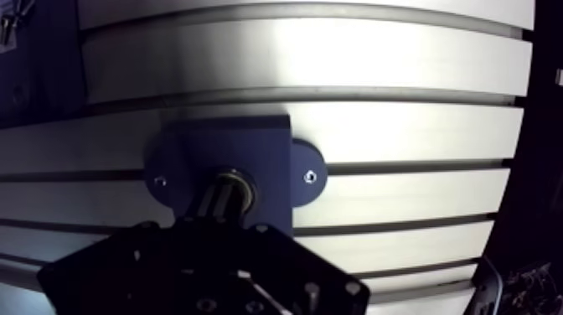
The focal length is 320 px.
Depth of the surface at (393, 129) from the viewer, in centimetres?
19.5
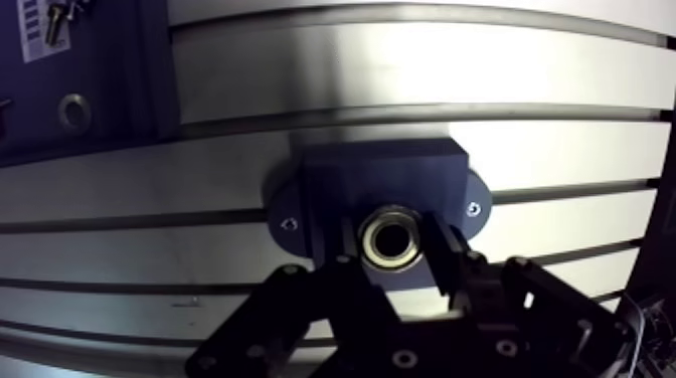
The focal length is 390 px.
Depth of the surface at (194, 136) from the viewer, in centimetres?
19.0
